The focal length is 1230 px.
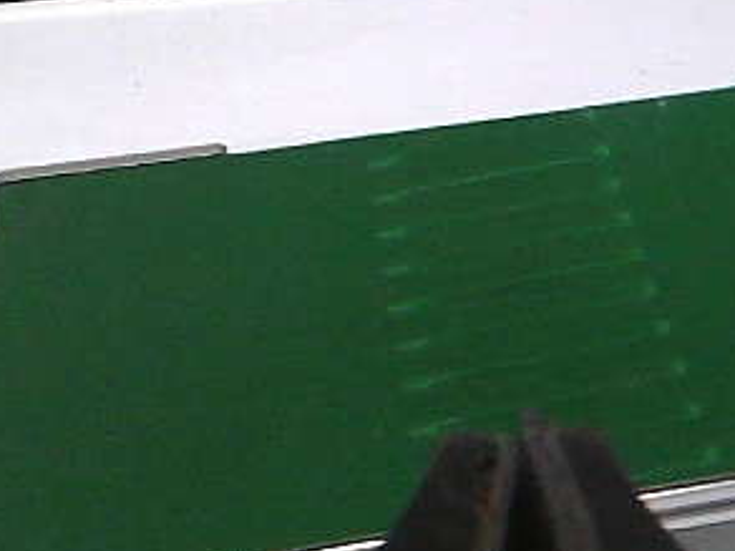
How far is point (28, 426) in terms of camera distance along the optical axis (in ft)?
1.162

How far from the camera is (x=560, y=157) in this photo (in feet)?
1.316

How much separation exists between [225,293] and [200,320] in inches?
0.47

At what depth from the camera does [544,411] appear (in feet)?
1.122

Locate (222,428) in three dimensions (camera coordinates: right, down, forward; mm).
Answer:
(-39, 42, 348)

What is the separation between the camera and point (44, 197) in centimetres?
40.9

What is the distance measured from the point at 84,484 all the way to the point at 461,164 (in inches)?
6.00

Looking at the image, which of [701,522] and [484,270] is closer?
[701,522]

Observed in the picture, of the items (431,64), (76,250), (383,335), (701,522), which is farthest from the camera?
(431,64)

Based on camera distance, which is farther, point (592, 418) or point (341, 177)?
point (341, 177)

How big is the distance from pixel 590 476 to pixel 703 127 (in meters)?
0.323

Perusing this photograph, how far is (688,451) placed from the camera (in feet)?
1.078

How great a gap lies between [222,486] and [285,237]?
87 mm

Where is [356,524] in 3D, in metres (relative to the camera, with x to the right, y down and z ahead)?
(-0.003, 0.065, 0.326)

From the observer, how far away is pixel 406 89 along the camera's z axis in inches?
20.88

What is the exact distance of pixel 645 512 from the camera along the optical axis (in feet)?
0.315

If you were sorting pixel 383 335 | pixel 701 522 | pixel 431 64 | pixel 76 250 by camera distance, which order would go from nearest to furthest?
pixel 701 522
pixel 383 335
pixel 76 250
pixel 431 64

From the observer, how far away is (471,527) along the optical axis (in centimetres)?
9.5

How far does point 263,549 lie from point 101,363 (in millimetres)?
79

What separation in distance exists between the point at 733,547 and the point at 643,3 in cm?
29.0

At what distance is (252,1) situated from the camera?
1.897 feet

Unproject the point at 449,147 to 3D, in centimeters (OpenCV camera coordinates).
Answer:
(2.7, -4.3, 40.9)

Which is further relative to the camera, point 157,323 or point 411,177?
point 411,177
